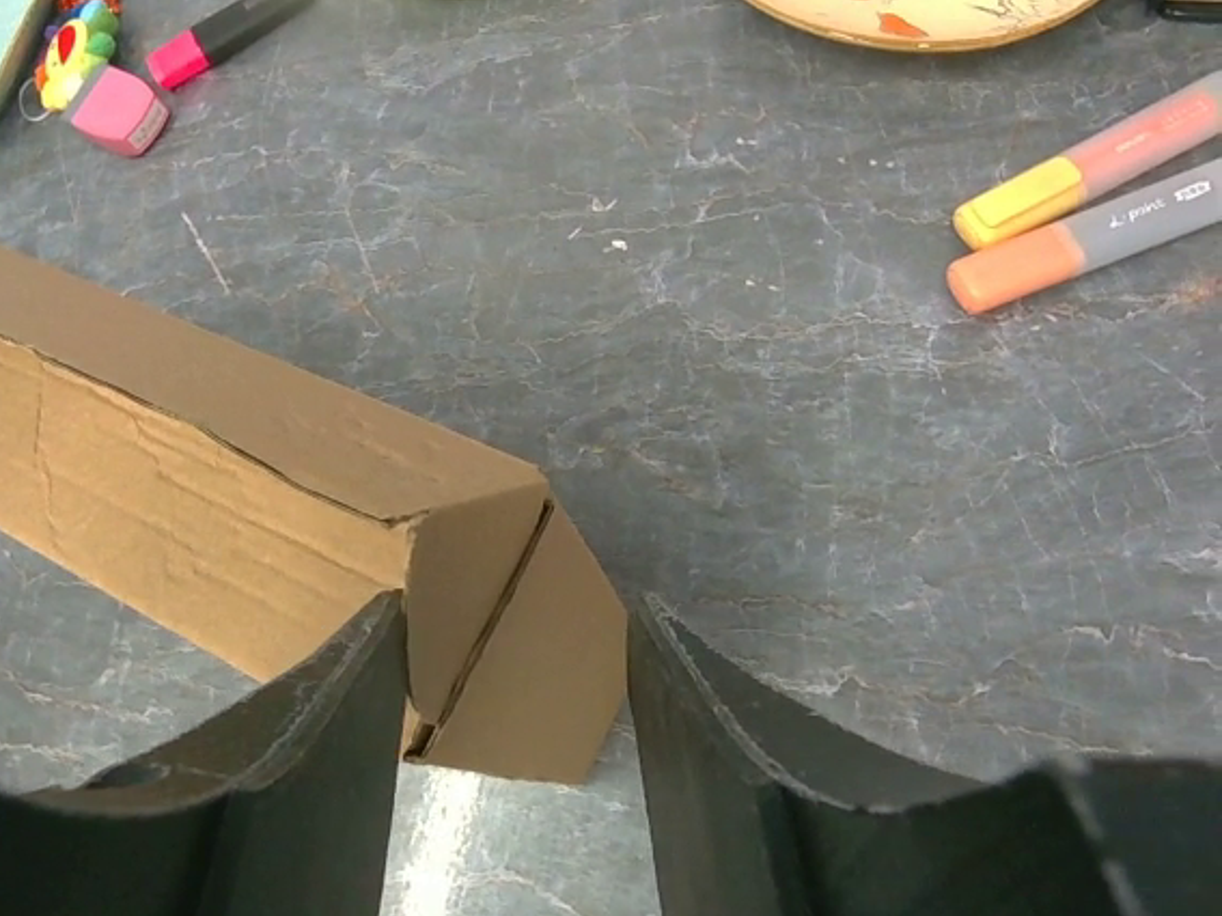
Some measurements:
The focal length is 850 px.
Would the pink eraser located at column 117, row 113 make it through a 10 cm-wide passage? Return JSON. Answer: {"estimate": true}
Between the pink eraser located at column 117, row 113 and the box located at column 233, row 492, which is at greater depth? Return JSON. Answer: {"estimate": "pink eraser"}
